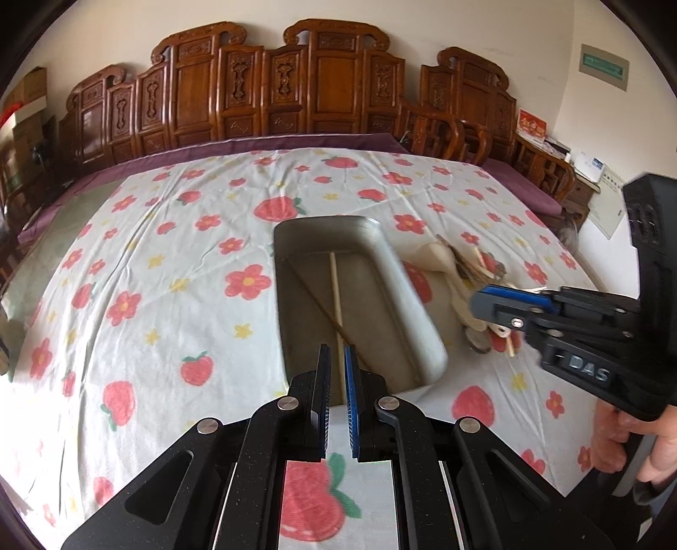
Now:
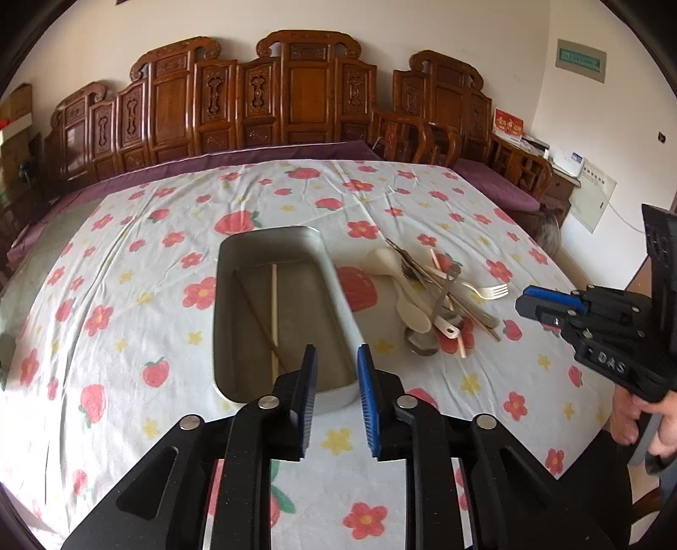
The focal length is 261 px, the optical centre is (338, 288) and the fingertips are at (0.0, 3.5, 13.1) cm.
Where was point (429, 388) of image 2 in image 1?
[484, 386]
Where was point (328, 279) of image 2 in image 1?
[388, 271]
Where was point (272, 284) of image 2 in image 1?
[332, 274]
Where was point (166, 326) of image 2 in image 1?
[206, 317]
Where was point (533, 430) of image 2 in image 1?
[571, 427]
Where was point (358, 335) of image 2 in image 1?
[432, 331]
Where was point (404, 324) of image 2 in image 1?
[460, 321]
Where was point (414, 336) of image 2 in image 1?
[472, 334]
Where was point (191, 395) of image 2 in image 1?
[241, 396]
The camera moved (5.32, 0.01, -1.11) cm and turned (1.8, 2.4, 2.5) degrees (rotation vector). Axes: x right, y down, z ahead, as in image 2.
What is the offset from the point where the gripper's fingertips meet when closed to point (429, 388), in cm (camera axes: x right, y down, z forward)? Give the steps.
In image 1: (484, 386)
Lens distortion: too large to triangulate
Depth by eye ≈ 23.4 cm
Right of the camera ≈ 9.0 cm
Down from the camera ≈ 10.0 cm
From the fingertips = (right, down, depth) - fingertips = (9.0, 10.0, 23.4) - (0.0, 3.5, 13.1) = (9.0, 6.5, 10.3) cm
Between the fingers? no
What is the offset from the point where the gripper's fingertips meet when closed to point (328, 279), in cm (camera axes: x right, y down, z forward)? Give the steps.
In image 1: (388, 271)
Lens distortion: small
Corrected for the turn = (388, 271) rotated by (-1.8, -2.4, -2.5) degrees = (376, 277)
Parallax in x = 376 - 328 = 48 px
Pixels from centre = 376 - 338 = 38 px
Depth = (focal length · move right - pixels from centre · move ahead) / parallax = (261 · 5.32 - 38 · (-1.11)) / 48 = (1388.52 - (-42.18)) / 48 = 1430.7 / 48 = 29.8 cm
Right of the camera = (x - centre x) · depth / focal length = (328 - 338) · 29.8 / 261 = -1.1 cm
Down from the camera = (y - centre y) · depth / focal length = (279 - 288) · 29.8 / 261 = -1.0 cm
From the fingertips = (right, down, depth) - fingertips = (-1.1, -1.0, 29.8) - (0.0, 3.5, 13.1) = (-1.1, -4.5, 16.7) cm
Between the fingers? no
